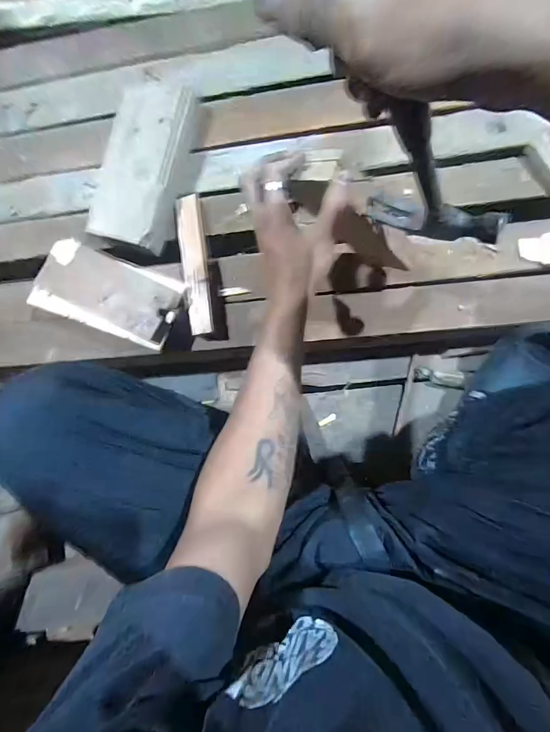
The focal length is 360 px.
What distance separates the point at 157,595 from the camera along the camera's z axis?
0.242 meters

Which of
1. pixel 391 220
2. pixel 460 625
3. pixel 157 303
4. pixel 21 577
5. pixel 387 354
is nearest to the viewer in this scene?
pixel 460 625

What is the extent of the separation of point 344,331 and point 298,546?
31.8 cm

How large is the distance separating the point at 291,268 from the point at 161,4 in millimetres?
708

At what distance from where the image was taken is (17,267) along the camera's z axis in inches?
24.63

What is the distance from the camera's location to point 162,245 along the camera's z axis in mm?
576

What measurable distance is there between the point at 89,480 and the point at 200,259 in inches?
13.84

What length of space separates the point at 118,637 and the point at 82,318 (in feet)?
1.431

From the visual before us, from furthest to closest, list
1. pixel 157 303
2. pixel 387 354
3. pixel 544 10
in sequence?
pixel 387 354 > pixel 157 303 > pixel 544 10

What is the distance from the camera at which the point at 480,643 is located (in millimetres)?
227

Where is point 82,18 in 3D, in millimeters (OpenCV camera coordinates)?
(-363, -656, 681)

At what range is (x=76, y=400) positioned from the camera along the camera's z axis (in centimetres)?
32.7

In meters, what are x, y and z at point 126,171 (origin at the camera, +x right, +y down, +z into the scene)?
(-0.222, -0.291, 0.541)

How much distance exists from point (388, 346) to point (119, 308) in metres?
0.406

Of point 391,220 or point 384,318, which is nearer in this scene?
point 391,220

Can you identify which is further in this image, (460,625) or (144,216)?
(144,216)

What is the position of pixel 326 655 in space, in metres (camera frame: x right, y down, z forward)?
(0.031, 0.175, 0.218)

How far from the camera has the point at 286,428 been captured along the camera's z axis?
1.153 feet

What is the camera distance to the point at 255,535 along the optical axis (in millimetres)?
312

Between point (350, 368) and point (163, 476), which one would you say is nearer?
point (163, 476)

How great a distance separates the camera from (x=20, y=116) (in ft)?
1.960

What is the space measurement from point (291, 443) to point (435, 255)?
395 millimetres

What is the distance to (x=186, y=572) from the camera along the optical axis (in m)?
0.253
